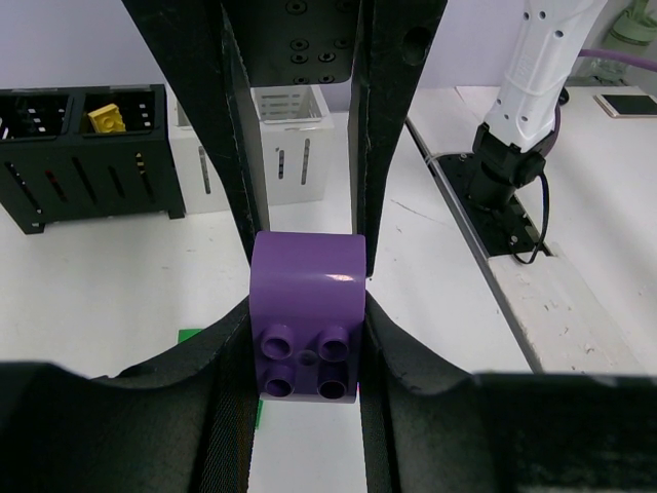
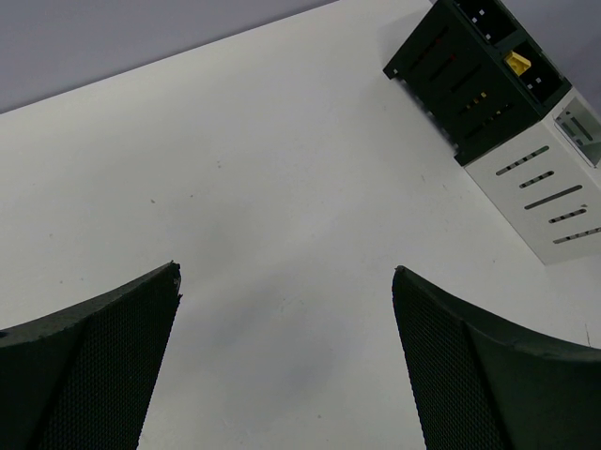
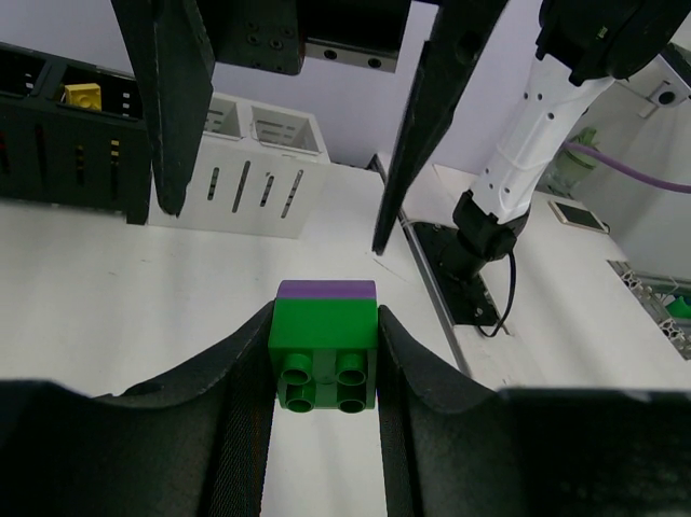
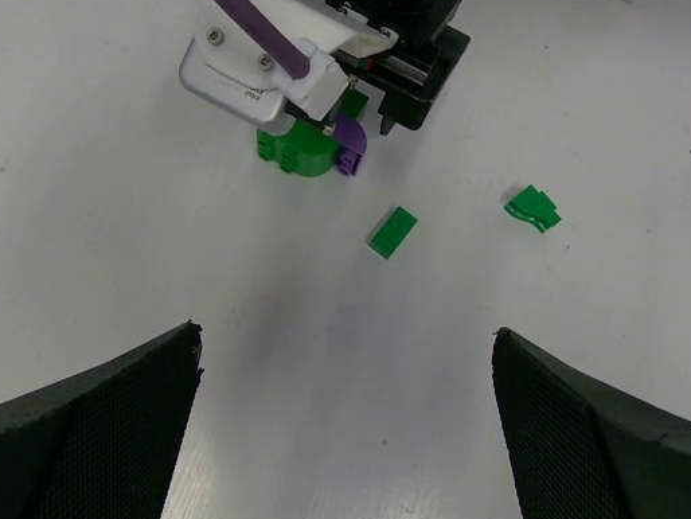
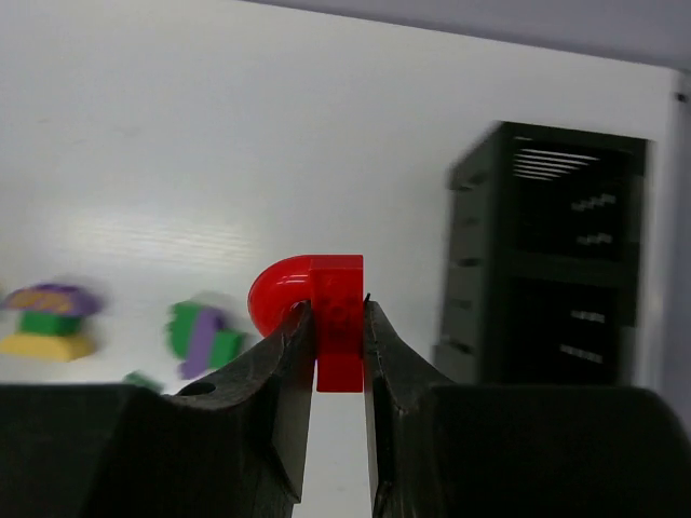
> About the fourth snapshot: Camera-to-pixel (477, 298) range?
34.1 centimeters
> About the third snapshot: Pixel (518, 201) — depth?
51.0 centimeters
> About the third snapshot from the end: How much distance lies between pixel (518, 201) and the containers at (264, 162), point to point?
30.5 centimeters
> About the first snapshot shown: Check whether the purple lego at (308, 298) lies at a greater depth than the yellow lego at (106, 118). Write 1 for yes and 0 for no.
0
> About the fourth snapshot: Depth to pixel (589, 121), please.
39.4 centimeters
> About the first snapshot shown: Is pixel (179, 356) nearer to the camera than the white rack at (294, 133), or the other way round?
pixel (179, 356)
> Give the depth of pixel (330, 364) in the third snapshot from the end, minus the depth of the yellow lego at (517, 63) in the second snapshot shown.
-35.6 centimeters
